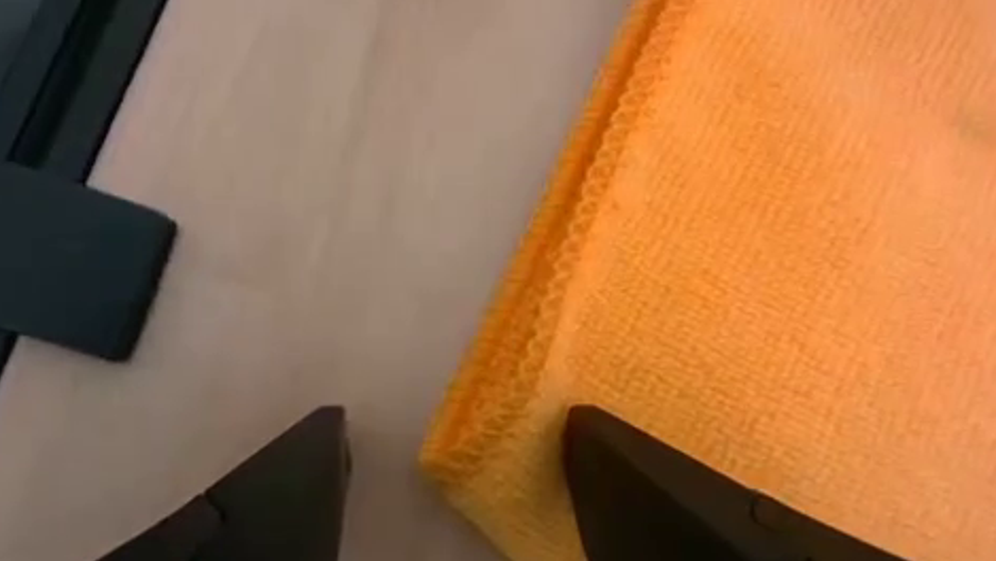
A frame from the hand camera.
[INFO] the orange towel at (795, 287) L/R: Right.
